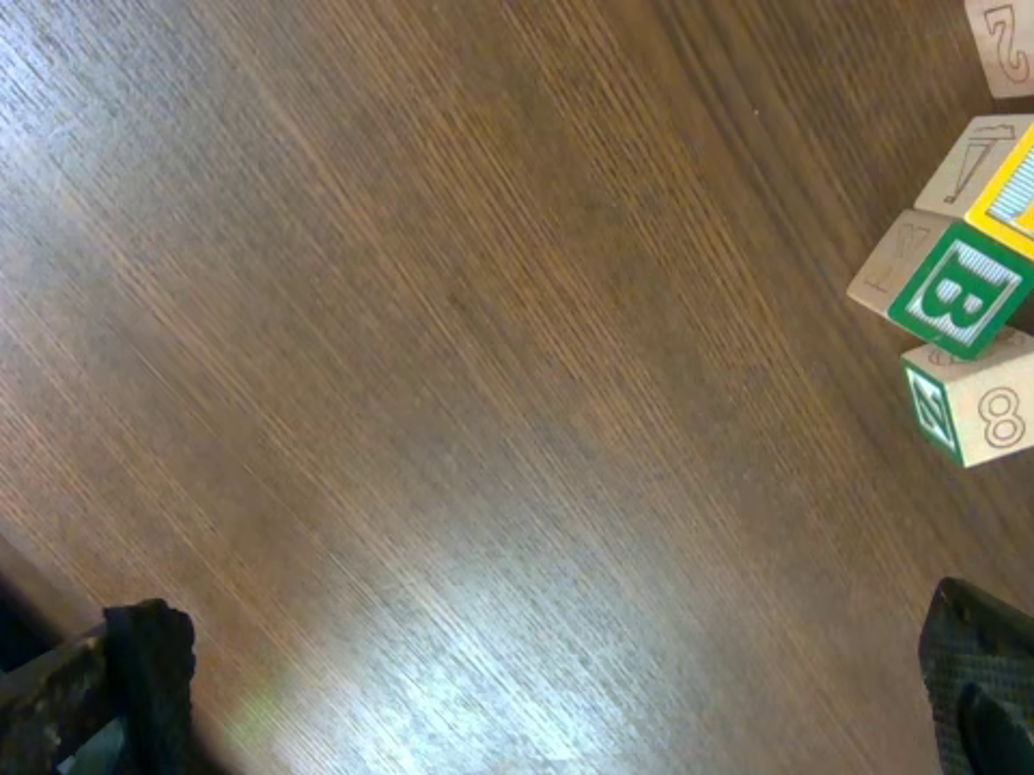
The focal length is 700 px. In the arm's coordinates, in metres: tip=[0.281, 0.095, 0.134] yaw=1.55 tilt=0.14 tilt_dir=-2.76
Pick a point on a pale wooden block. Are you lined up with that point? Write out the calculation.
Pale wooden block: at (991, 399)
Going straight down, the gripper lands at: (557, 351)
Offset right in the picture ≈ 0.126 m
Offset up in the picture ≈ -0.001 m
Picture right, in the arm's axes = (cos(yaw), sin(yaw)) = (cos(1.55), sin(1.55)) = (0.021, 1.000)
Picture up, in the arm's axes = (-sin(yaw), cos(yaw)) = (-1.000, 0.021)
Move = offset right · picture right + offset up · picture up = 0.126 · (0.021, 1.000) + (-0.001) · (-1.000, 0.021) = (0.004, 0.126) m
Goal = tip + move = (0.281, 0.095) + (0.004, 0.126) = (0.285, 0.221) m
Length of the move = √(0.004² + 0.126²) = 0.126 m
Lined up (within 0.02 m)? 0.126 ≥ 0.02, so no
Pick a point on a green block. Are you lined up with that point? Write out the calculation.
Green block: at (972, 283)
Going straight down, the gripper lands at: (557, 351)
Offset right in the picture ≈ 0.113 m
Offset up in the picture ≈ 0.032 m
Picture right, in the arm's axes = (cos(yaw), sin(yaw)) = (cos(1.55), sin(1.55)) = (0.021, 1.000)
Picture up, in the arm's axes = (-sin(yaw), cos(yaw)) = (-1.000, 0.021)
Move = offset right · picture right + offset up · picture up = 0.113 · (0.021, 1.000) + 0.032 · (-1.000, 0.021) = (-0.030, 0.114) m
Goal = tip + move = (0.281, 0.095) + (-0.030, 0.114) = (0.251, 0.209) m
Length of the move = √((-0.030)² + 0.114²) = 0.118 m
Lined up (within 0.02 m)? 0.118 ≥ 0.02, so no
